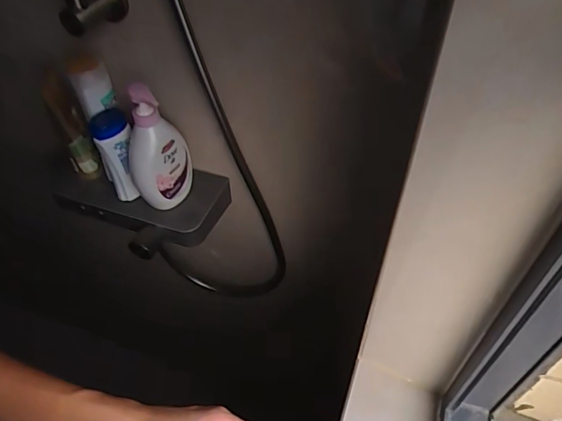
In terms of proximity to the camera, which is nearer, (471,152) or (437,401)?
(471,152)

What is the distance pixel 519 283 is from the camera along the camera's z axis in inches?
12.58

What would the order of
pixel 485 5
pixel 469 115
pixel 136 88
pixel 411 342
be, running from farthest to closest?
pixel 136 88 > pixel 411 342 > pixel 469 115 > pixel 485 5

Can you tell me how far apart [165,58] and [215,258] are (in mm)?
514

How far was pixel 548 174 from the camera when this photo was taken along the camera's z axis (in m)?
0.26

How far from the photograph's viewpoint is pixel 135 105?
630 mm

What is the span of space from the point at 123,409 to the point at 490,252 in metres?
0.38

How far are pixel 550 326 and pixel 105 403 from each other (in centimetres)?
41.8

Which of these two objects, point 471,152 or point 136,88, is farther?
point 136,88

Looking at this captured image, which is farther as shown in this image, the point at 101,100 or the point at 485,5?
the point at 101,100

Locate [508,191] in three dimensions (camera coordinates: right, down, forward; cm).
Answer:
(14.3, -1.2, 28.1)

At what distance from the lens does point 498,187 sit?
0.28m

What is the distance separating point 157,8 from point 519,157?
1.588 feet

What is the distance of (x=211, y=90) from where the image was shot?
0.62 meters

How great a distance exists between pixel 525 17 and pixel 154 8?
0.49 metres

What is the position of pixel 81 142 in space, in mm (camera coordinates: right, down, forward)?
(-336, -115, 753)

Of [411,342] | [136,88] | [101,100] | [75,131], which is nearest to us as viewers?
[411,342]

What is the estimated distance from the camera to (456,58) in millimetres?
233

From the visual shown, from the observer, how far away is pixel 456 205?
30.9 cm

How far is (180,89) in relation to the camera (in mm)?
663

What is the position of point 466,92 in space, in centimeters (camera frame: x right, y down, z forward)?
(10.2, -6.5, 24.7)

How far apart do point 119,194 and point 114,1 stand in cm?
29.7

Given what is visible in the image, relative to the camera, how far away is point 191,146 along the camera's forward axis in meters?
0.75
